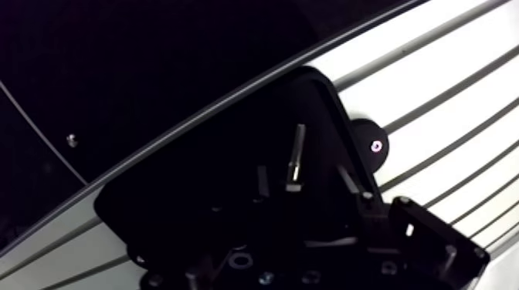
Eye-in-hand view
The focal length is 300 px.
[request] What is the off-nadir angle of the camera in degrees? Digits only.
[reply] 26
